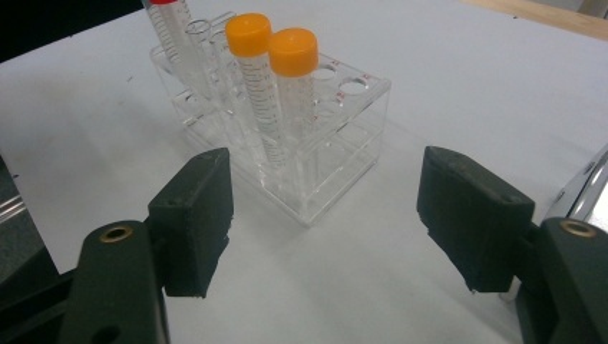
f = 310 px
Depth comparison between the spot at pixel (93, 52) and the spot at pixel (230, 300): which is farther? the spot at pixel (93, 52)
Say the depth of the spot at pixel (446, 99). Measure in centimeters. Round it. 28 cm
How far is the spot at pixel (336, 166) from me, looking through this camera? Measure in centimeters. Round it. 20 cm
The spot at pixel (50, 45) is how far from the camera? Measure in centimeters. Round it. 39 cm
